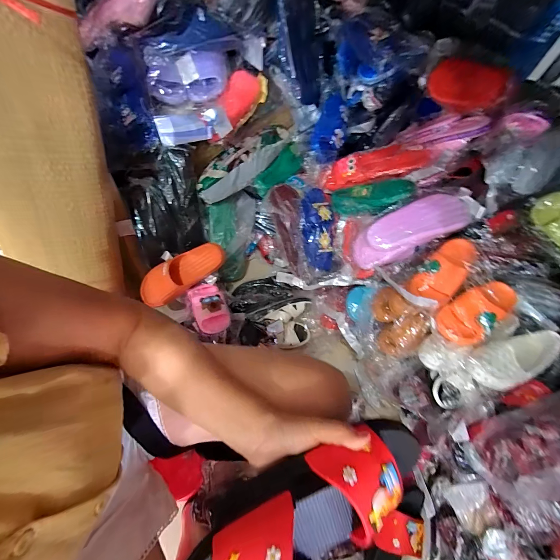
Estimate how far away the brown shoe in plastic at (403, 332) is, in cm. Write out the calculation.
Opposite edges: (377, 347), (430, 319)
Real span parallel to the image plane ≈ 14.5 cm
Span in pixels = √((430 − 377)² + (347 − 319)²) = 60 px
Focal length ≈ 270 px
Distance = focal length × real span ÷ span in pixels = 270 × 14.5 ÷ 60 = 65.2 cm
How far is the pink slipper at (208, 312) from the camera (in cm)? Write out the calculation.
Opposite edges: (200, 284), (220, 334)
Real span parallel to the image plane ≈ 14.4 cm
Span in pixels = √((220 − 200)² + (334 − 284)²) = 54 px
Distance = focal length × real span ÷ span in pixels = 270 × 14.4 ÷ 54 = 72.0 cm
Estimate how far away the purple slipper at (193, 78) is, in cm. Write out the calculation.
Opposite edges: (146, 81), (229, 74)
Real span parallel to the image plane ≈ 20.9 cm
Span in pixels = √((229 − 146)² + (81 − 74)²) = 83 px
Distance = focal length × real span ÷ span in pixels = 270 × 20.9 ÷ 83 = 68.0 cm
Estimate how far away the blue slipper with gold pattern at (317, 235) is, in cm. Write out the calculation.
Opposite edges: (317, 188), (316, 271)
Real span parallel to the image plane ≈ 23.2 cm
Span in pixels = √((317 − 316)² + (271 − 188)²) = 83 px
Distance = focal length × real span ÷ span in pixels = 270 × 23.2 ÷ 83 = 75.5 cm
